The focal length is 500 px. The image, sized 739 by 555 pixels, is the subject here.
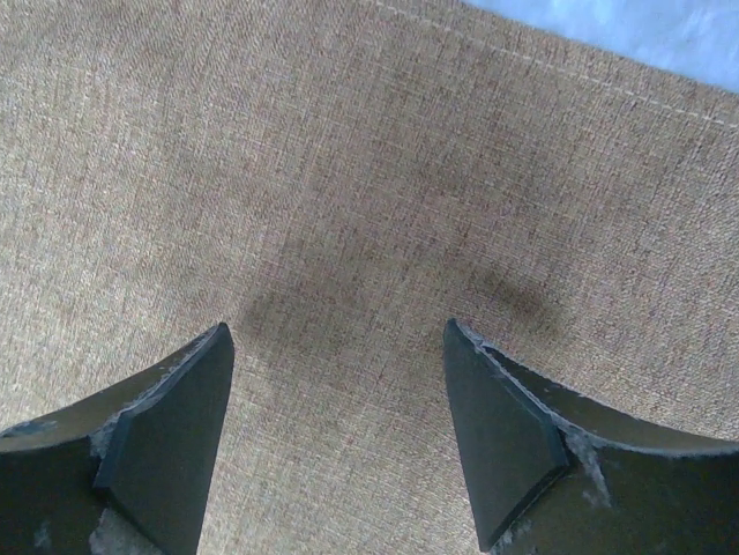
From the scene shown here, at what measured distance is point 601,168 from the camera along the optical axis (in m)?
0.14

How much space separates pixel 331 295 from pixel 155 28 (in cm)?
9.9

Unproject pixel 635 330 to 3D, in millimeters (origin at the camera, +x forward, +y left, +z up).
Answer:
(149, -78, -15)

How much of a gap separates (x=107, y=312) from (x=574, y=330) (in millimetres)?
151

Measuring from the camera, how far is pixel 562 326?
5.96 inches

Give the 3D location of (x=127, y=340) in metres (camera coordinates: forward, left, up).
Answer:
(0.167, 0.083, -0.022)

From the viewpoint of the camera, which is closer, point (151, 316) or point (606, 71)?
point (606, 71)

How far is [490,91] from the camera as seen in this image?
14.4cm

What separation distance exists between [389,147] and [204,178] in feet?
0.19

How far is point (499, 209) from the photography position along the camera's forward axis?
0.15 metres

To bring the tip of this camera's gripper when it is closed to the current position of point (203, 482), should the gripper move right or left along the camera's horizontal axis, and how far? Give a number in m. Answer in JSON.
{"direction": "left", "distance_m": 0.030}

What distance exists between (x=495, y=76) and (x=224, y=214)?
91 millimetres

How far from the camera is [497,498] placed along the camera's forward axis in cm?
10.1

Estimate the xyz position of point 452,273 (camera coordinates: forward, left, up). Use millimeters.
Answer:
(152, -25, 1)

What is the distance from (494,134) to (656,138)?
43 millimetres

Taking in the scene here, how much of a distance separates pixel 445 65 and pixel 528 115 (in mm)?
28

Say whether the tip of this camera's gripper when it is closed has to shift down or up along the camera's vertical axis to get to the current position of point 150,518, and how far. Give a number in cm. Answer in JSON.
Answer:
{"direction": "down", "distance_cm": 2.4}

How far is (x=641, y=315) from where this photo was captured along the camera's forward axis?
0.15m

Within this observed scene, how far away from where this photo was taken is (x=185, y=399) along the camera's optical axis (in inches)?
3.98

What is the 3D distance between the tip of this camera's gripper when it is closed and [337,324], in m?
0.01

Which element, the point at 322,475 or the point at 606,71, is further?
the point at 322,475

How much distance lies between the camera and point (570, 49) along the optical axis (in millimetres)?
140

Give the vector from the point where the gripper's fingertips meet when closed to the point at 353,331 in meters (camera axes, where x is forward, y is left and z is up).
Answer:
(0.009, -0.005, 0.000)

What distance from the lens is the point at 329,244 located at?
155mm

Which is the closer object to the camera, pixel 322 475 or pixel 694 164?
pixel 694 164
